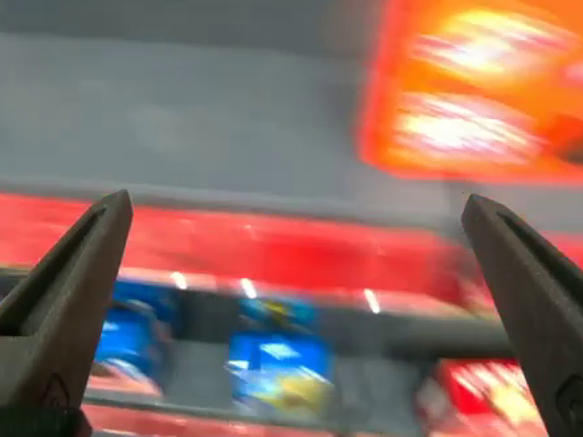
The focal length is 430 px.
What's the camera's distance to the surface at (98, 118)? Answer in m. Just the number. 0.244
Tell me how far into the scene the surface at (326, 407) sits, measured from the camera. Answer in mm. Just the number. 553
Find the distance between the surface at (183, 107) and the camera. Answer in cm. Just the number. 25.4
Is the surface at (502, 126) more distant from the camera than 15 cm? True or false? True
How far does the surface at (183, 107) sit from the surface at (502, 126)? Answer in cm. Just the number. 17.1
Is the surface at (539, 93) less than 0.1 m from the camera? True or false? False
